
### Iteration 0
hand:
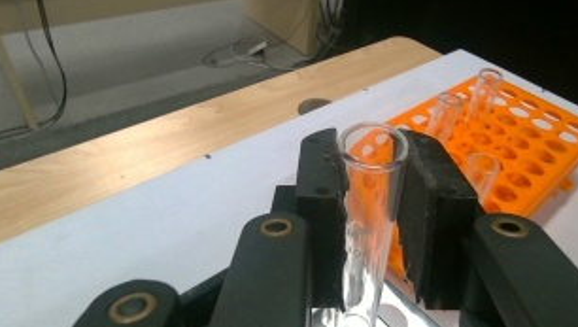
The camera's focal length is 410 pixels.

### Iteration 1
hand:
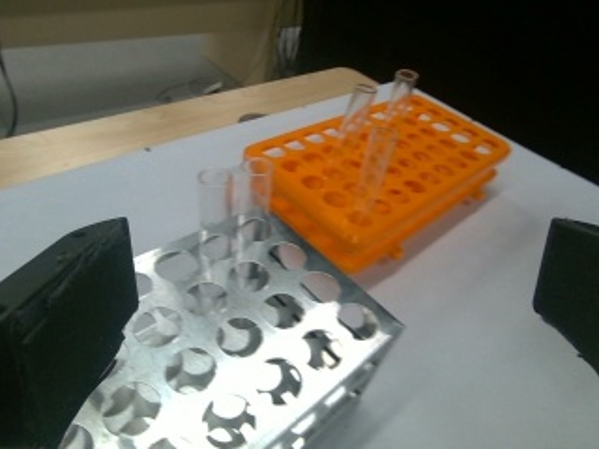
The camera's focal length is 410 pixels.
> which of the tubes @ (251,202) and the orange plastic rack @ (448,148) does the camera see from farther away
the orange plastic rack
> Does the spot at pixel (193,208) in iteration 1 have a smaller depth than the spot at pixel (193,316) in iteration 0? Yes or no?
no
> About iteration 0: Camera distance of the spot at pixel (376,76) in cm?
roughly 52.3 cm
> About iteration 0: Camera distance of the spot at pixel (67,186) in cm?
roughly 35.6 cm
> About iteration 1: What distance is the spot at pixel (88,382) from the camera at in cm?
roughly 7.2 cm
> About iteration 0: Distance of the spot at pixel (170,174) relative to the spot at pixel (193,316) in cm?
roughly 28.6 cm
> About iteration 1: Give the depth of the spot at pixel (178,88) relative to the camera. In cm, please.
roughly 190.0 cm
